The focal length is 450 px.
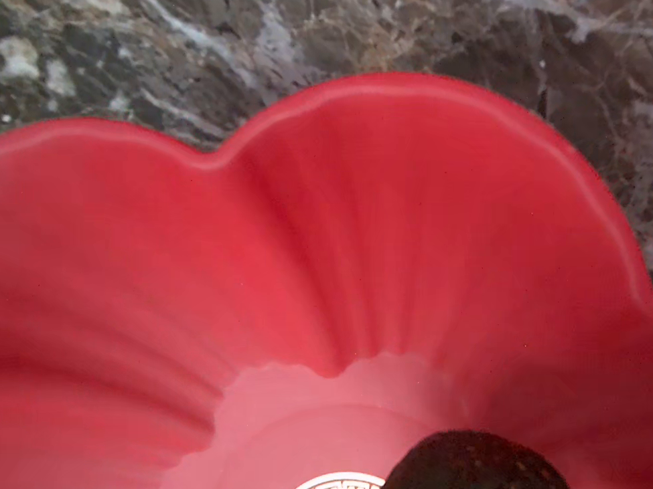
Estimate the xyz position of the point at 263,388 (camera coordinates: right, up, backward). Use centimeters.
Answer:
(-1.8, -4.2, -14.3)

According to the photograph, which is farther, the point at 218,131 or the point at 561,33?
the point at 218,131

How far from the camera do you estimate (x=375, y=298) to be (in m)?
0.121

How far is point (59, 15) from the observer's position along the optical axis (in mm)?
171

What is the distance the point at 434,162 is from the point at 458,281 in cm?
3.0

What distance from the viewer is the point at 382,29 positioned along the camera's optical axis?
0.138 meters

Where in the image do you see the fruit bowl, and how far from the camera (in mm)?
(82, 320), 132 mm

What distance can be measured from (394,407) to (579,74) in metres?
0.104

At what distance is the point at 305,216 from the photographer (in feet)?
0.360

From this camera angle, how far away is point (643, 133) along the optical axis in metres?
0.113

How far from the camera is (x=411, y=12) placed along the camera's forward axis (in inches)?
5.32

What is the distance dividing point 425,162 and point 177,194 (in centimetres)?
5.5

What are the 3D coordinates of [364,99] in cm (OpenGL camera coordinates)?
(0.8, 2.4, -8.7)

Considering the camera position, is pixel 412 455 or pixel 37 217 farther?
pixel 37 217

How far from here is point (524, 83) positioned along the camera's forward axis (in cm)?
12.4

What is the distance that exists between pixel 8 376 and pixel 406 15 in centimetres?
13.5

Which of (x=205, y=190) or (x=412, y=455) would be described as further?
(x=205, y=190)

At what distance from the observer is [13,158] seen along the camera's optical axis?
0.112 meters
